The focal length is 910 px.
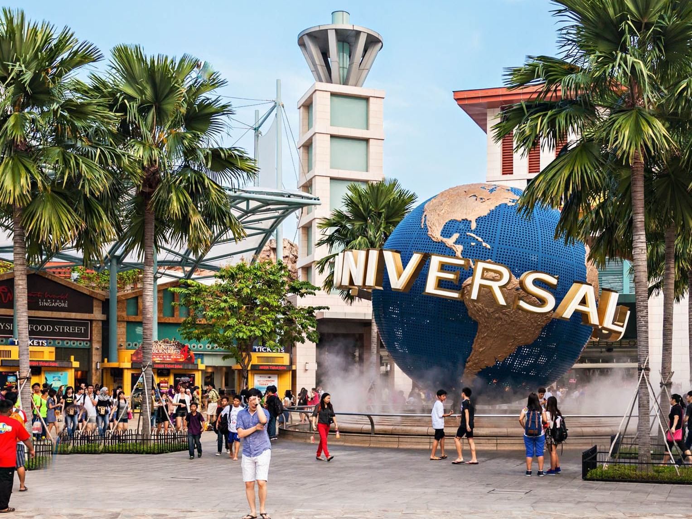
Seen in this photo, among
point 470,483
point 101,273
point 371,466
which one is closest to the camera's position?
point 470,483

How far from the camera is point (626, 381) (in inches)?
2095

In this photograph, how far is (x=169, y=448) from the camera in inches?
845

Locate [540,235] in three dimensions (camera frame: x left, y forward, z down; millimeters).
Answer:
(-4827, 22516, -585)

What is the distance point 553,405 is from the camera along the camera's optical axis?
16562 millimetres

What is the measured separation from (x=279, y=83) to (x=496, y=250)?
49680mm

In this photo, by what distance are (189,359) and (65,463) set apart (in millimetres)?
28472

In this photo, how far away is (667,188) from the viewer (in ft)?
57.1

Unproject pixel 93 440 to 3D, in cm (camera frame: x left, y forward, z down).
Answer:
(605, 2175, 435)

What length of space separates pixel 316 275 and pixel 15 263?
42.2 metres

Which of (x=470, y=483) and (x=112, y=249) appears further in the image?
(x=112, y=249)

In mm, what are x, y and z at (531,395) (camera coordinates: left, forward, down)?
(-3277, 16031, 2403)

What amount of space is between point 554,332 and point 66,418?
1419 centimetres

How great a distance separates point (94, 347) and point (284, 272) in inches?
568

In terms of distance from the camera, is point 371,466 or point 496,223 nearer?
point 371,466

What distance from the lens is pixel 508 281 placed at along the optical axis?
21234 millimetres

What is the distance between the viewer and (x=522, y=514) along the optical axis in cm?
1189

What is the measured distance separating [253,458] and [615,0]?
10074 mm

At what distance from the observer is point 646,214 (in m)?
18.3

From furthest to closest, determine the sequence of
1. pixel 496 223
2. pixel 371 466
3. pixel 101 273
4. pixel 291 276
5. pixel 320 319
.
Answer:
pixel 101 273, pixel 320 319, pixel 291 276, pixel 496 223, pixel 371 466

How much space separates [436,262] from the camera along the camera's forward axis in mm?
21875

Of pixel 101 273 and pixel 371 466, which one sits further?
pixel 101 273

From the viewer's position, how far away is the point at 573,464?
18422 millimetres
